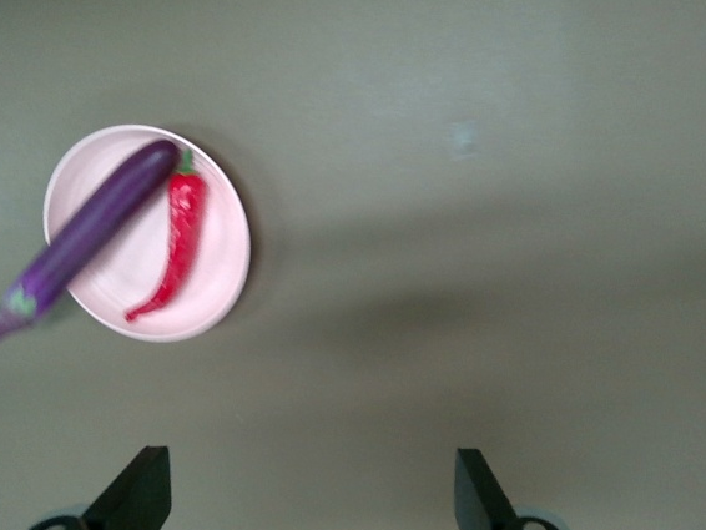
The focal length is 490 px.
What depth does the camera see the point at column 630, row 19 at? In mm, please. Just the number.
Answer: 375
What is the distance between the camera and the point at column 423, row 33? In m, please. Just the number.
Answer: 0.394
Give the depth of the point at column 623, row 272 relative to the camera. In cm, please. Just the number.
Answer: 41.8
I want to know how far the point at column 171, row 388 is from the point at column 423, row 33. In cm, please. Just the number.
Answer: 41.5
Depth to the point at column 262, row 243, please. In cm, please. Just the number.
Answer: 45.0
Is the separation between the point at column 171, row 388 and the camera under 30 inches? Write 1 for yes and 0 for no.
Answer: 1
